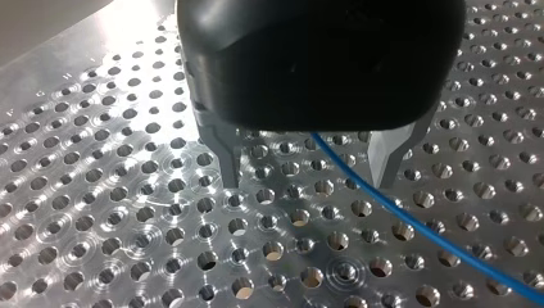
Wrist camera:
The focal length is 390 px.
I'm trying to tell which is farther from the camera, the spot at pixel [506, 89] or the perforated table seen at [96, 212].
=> spot at pixel [506, 89]
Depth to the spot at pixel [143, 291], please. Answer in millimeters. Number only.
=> 162
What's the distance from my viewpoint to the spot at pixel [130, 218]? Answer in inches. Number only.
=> 7.2
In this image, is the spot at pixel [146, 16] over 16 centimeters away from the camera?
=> Yes
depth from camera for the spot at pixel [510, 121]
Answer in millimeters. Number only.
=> 202
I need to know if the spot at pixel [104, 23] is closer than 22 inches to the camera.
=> Yes
